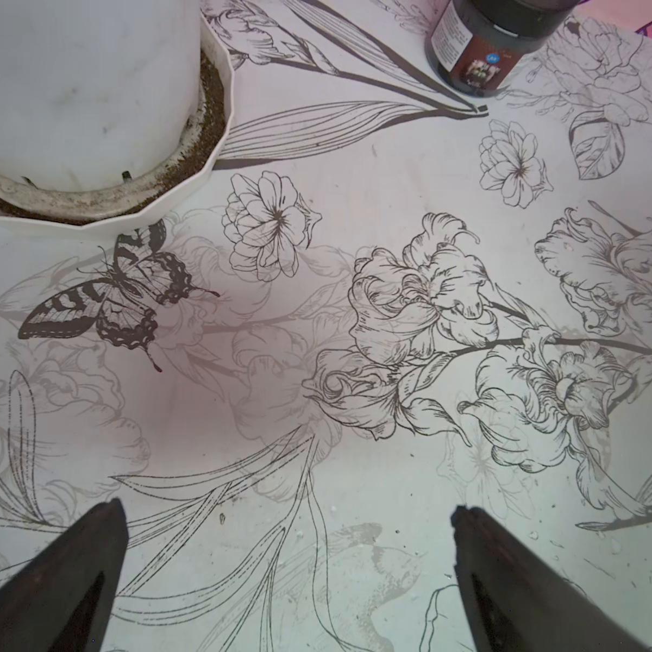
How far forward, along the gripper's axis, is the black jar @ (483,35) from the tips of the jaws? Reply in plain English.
Projected onto the approach axis, the distance from the fingertips to the black jar @ (483,35) comes to 21.3 cm.
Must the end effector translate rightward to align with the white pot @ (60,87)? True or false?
false
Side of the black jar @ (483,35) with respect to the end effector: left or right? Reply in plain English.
The side of the gripper that the black jar @ (483,35) is on is the right.
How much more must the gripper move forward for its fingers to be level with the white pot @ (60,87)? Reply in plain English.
The gripper's remaining advance to be level with the white pot @ (60,87) is 9.2 cm.
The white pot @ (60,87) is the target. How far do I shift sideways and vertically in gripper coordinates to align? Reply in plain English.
The alignment correction needed for the white pot @ (60,87) in the gripper's frame is 8.5 cm left and 9.9 cm up.
